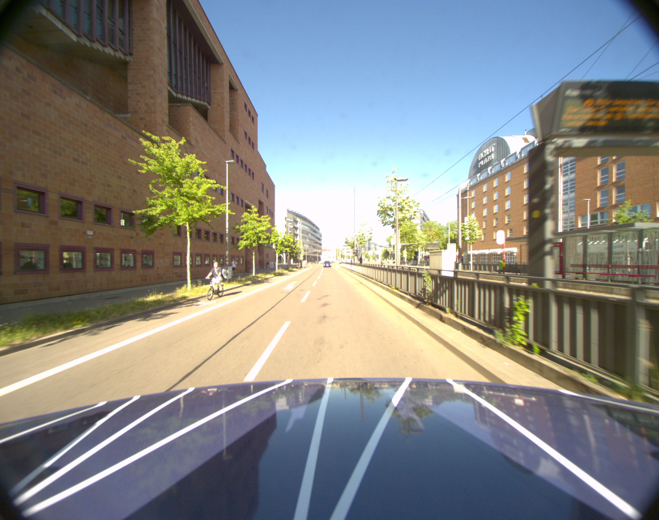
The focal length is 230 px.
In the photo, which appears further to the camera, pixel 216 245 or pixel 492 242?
pixel 492 242

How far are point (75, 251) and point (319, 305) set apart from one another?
32.4 feet

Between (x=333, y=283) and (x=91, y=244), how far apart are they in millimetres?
12582

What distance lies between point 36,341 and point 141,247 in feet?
27.4

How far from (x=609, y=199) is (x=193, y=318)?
4543cm

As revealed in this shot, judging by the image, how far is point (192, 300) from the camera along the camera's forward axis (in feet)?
34.2

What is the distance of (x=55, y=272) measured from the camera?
8462 millimetres

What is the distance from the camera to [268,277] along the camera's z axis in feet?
75.6

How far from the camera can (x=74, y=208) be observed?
10218mm

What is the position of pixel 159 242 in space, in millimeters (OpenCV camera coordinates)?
(-9977, -1143, 13442)

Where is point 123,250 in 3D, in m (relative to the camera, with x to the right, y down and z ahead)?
(-10.05, -0.57, 11.23)

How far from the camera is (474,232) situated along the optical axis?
75.4 feet

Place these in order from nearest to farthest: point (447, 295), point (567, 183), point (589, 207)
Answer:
point (447, 295) → point (589, 207) → point (567, 183)

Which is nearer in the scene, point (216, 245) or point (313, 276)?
point (216, 245)

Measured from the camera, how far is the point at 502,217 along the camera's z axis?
46964 millimetres

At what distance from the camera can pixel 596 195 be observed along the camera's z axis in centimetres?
3011

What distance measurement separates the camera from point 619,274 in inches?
467

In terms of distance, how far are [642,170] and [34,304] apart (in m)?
49.4

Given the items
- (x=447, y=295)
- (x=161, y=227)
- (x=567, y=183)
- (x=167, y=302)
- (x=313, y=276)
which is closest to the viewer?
(x=447, y=295)

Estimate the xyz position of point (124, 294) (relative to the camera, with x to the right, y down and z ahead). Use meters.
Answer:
(-10.02, 1.54, 11.27)

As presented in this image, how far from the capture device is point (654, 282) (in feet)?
34.5

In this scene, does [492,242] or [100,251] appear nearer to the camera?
[100,251]

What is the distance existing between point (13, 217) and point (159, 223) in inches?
168
